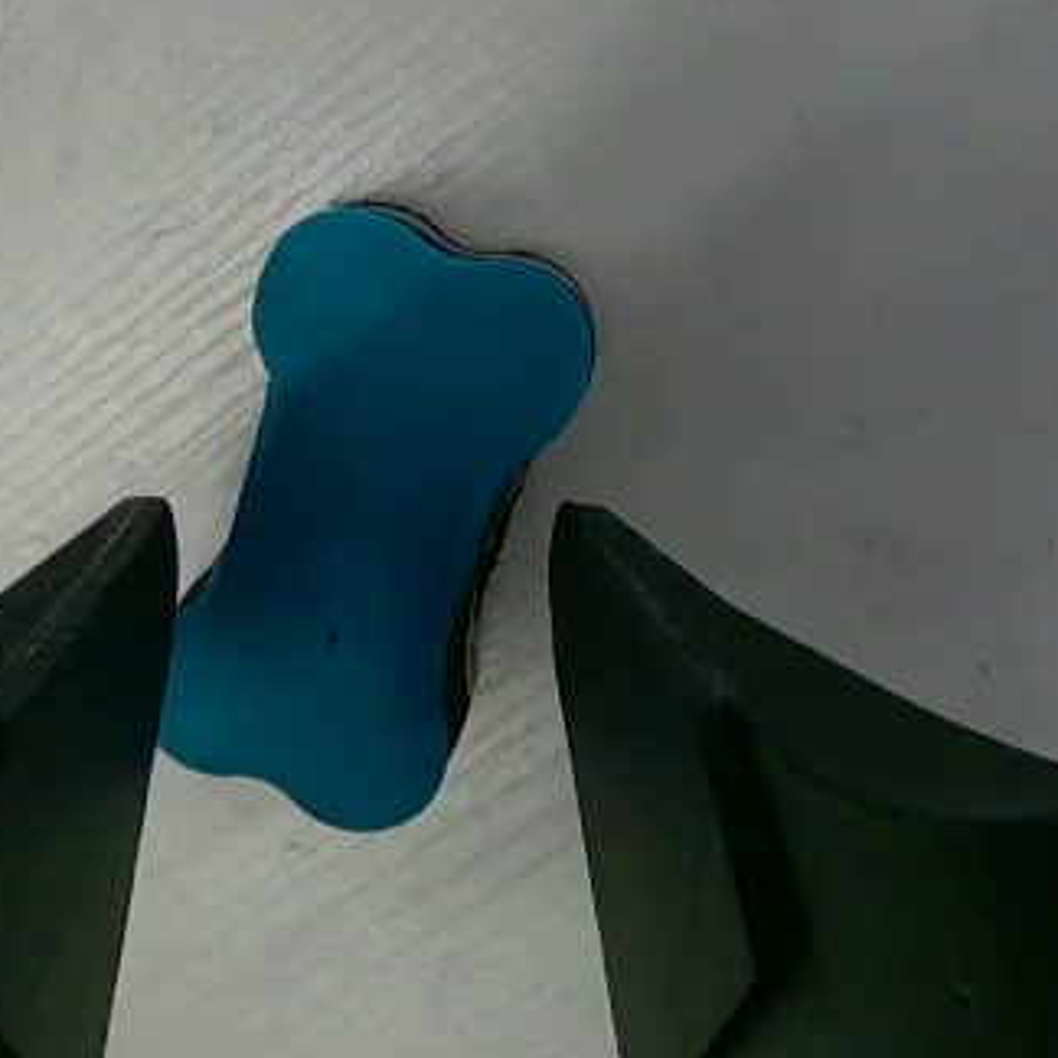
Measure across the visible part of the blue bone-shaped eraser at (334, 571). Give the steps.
True span ≈ 6.6 cm
Endpoints: (258, 778), (456, 246)
Span in the image = √((456 − 258)² + (778 − 246)²) = 568 px
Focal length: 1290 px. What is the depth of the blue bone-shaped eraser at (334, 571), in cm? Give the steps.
Depth = focal length × true span ÷ span in the image = 1290 × 6.6 ÷ 568 = 15.0 cm
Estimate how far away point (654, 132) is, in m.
0.15
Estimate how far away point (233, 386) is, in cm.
16.8
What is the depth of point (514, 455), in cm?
14.4
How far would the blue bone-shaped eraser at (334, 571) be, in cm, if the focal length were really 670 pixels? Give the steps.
Depth = focal length × true span ÷ span in the image = 670 × 6.6 ÷ 568 = 7.8 cm
